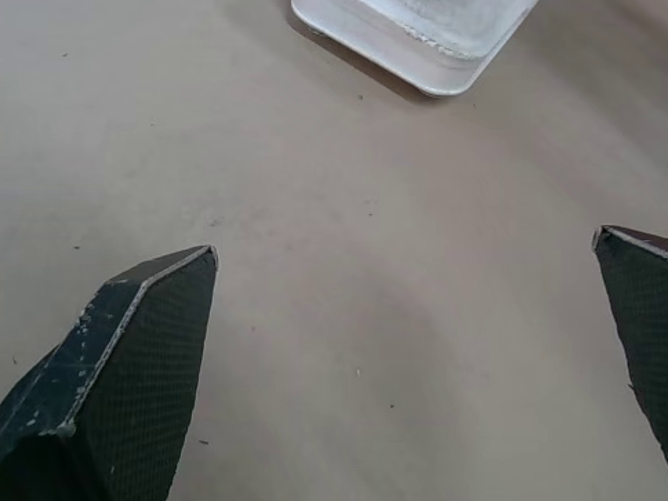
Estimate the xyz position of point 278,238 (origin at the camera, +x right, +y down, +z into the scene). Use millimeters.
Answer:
(-16, -4, 161)

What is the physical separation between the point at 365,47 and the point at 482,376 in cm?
12.7

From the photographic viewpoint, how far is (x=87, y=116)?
0.168 metres

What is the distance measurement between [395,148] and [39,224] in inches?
4.62

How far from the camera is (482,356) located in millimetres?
153

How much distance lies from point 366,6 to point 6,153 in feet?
0.410

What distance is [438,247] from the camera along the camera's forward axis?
174mm

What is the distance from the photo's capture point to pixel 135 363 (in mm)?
70

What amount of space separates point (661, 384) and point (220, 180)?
12.9cm

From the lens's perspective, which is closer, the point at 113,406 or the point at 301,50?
the point at 113,406

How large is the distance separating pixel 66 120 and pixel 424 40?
119 millimetres

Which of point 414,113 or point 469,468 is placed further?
point 414,113

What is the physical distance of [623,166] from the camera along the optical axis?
0.230 m

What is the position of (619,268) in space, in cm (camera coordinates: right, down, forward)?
(4.9, 0.3, 9.1)

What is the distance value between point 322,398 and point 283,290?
3.1 cm

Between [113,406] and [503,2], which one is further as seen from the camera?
[503,2]

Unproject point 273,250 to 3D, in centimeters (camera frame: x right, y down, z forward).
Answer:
(-1.7, 0.0, 15.8)

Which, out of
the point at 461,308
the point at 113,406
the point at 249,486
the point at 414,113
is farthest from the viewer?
the point at 414,113

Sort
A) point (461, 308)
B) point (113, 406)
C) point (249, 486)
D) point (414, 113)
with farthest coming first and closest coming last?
point (414, 113) → point (461, 308) → point (249, 486) → point (113, 406)

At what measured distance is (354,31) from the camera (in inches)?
7.88

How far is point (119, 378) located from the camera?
2.60 inches

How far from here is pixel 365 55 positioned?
20.7 centimetres

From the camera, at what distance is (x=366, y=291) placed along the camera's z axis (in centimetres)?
15.8
